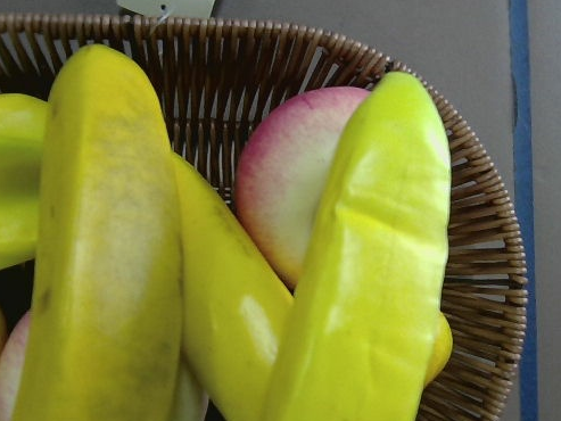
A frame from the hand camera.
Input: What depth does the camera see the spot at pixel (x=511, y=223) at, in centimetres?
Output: Depth: 22.8cm.
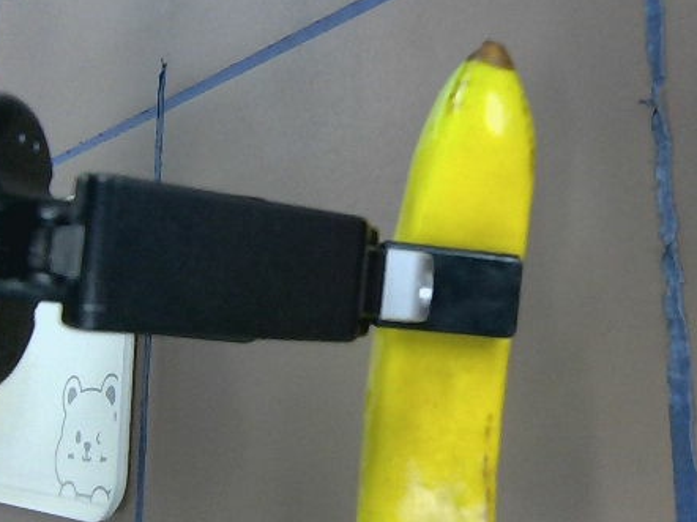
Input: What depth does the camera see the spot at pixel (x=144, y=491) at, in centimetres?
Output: Depth: 53.7cm.
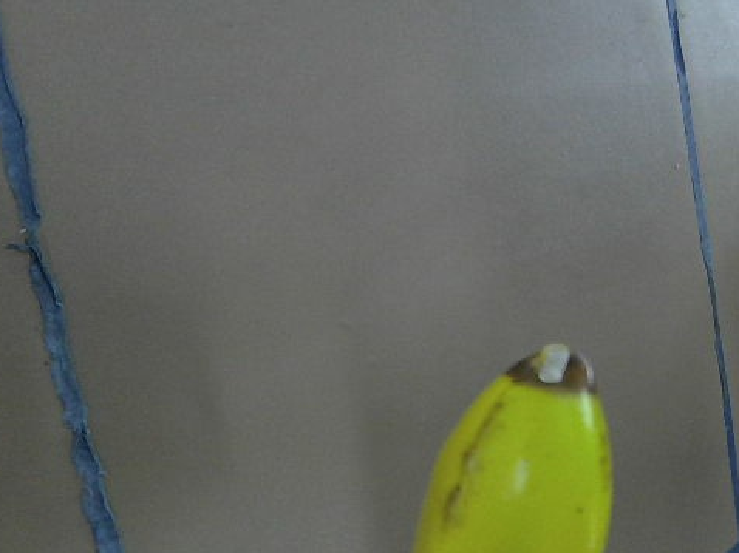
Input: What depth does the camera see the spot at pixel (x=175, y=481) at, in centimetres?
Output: Depth: 25.4cm.
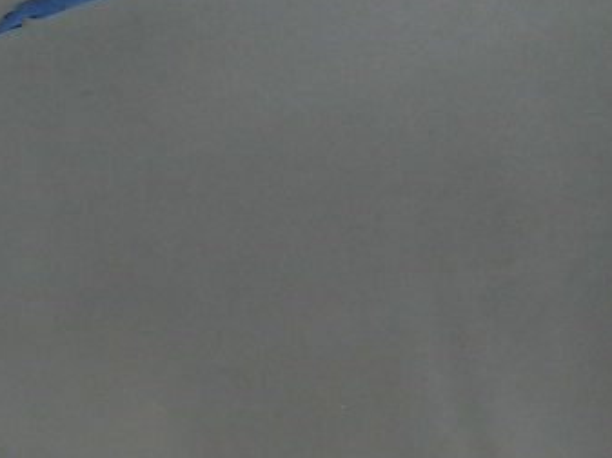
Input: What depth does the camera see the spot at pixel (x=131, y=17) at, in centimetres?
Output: Depth: 34.0cm.
